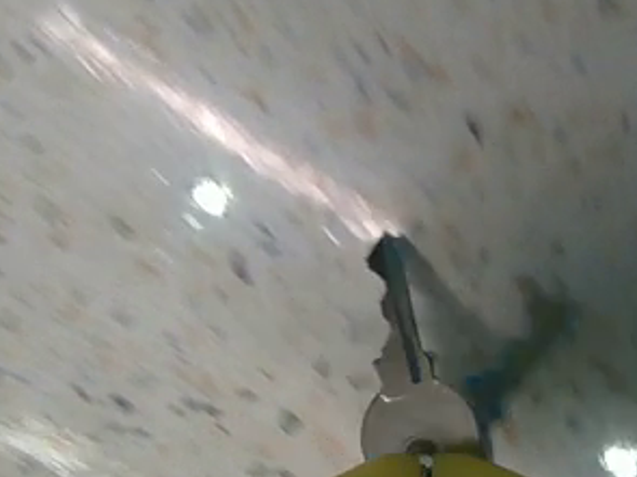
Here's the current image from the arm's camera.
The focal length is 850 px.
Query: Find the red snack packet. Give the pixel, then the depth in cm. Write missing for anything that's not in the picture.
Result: missing
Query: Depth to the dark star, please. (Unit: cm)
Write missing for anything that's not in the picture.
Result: missing
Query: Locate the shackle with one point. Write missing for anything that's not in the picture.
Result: missing
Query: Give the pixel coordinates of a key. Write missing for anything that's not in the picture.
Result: x=402, y=339
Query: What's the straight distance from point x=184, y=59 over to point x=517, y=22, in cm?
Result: 4.0 cm
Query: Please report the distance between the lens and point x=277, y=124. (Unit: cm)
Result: Roughly 10.3 cm.
